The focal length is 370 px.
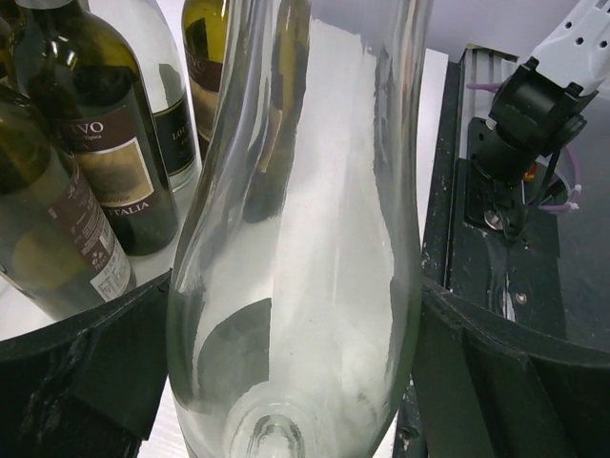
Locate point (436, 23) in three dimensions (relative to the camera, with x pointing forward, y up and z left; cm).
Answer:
(64.5, 36.7, -22.5)

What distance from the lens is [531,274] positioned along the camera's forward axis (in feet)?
1.348

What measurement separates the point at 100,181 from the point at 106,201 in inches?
0.96

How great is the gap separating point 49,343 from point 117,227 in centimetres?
26.0

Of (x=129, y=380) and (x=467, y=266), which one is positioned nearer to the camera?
(x=129, y=380)

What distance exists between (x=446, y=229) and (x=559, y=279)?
0.433ft

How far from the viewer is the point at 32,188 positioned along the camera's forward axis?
189mm

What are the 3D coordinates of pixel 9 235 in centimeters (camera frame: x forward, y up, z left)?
(19.8, -0.1, 16.0)

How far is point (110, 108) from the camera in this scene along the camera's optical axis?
22.9 centimetres

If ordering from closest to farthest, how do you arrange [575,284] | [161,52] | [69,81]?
[69,81] < [161,52] < [575,284]

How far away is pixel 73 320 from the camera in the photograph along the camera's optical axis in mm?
95

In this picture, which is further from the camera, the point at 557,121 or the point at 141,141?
the point at 557,121

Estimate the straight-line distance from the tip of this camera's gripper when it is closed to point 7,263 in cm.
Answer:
18.6

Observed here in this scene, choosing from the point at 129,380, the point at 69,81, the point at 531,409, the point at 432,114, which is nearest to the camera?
the point at 531,409

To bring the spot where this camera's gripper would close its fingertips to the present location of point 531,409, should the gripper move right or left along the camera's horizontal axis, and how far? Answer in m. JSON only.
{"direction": "right", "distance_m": 0.043}

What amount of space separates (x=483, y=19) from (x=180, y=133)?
0.562 m

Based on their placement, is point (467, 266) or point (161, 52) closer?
point (161, 52)

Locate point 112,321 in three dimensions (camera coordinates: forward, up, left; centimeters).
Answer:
(9.4, -2.2, 5.0)

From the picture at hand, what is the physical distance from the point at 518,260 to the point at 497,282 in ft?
0.150

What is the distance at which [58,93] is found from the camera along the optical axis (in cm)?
21.4

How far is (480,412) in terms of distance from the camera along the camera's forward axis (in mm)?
79

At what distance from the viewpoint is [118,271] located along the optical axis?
29.1 cm

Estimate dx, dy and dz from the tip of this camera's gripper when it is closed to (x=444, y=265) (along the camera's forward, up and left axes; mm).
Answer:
(259, -16, -157)

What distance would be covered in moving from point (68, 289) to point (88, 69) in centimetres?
14.7

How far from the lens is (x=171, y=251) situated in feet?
1.222

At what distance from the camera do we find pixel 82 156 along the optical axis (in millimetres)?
246

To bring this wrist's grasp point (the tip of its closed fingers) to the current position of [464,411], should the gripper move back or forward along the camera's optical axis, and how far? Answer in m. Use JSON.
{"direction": "back", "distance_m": 0.062}
